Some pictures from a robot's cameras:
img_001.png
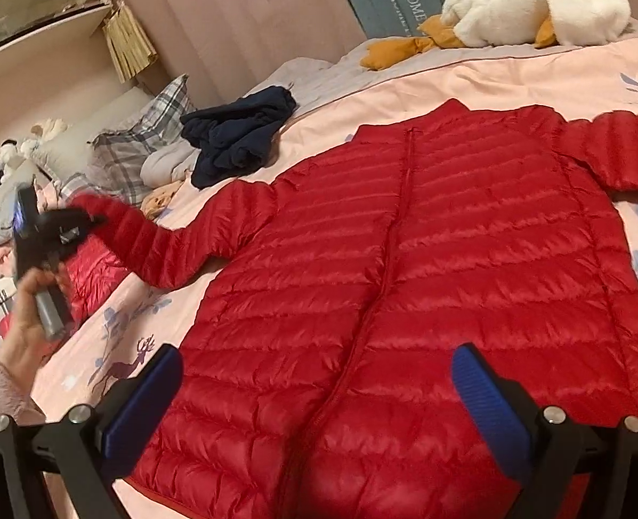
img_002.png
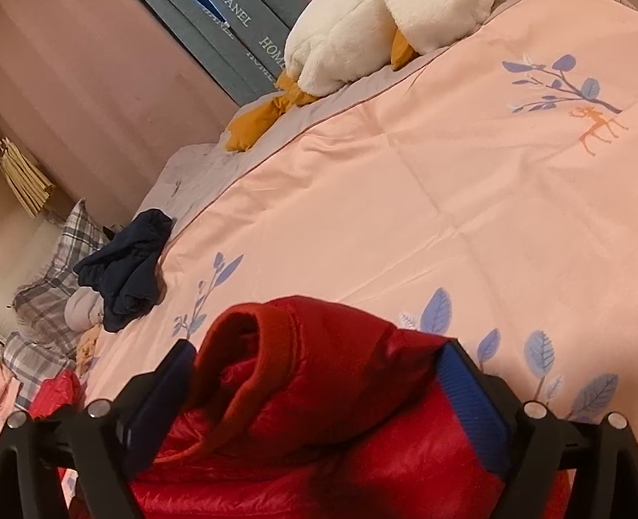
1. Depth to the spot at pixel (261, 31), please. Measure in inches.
37.6
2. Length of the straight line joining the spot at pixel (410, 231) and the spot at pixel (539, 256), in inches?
5.0
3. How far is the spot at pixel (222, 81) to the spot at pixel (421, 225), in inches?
43.3
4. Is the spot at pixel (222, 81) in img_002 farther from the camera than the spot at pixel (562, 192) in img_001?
yes
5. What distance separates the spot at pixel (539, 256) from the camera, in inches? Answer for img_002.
7.4
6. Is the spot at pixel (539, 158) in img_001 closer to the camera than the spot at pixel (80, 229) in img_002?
yes
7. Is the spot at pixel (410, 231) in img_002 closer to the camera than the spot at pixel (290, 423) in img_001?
no
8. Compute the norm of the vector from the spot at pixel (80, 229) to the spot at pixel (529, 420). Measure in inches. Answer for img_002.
58.2
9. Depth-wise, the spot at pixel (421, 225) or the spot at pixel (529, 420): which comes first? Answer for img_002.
spot at pixel (529, 420)
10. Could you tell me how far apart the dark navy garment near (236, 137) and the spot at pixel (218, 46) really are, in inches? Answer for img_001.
38.8
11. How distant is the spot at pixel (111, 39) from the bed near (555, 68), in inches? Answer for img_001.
74.5
